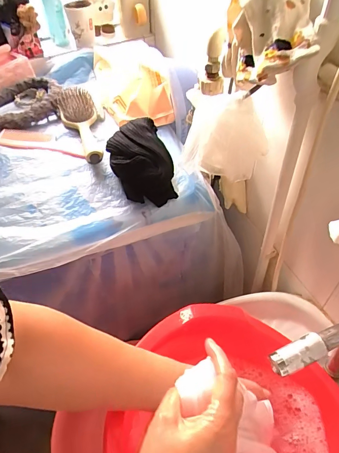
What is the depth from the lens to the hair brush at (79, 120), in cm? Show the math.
Opposite edges: (61, 90), (103, 156)
Physical size parallel to the image plane ≈ 15.1 cm
Apparent size = √((103 − 61)² + (156 − 90)²) = 78 px
Focal length ≈ 330 px
Distance from the camera = focal length × physical size / apparent size = 330 × 15.1 / 78 = 63.9 cm
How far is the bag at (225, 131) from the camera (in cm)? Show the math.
Opposite edges: (236, 91), (235, 182)
Physical size parallel to the image plane ≈ 13.5 cm
Apparent size = √((236 − 235)² + (182 − 91)²) = 91 px
Distance from the camera = focal length × physical size / apparent size = 330 × 13.5 / 91 = 49.0 cm
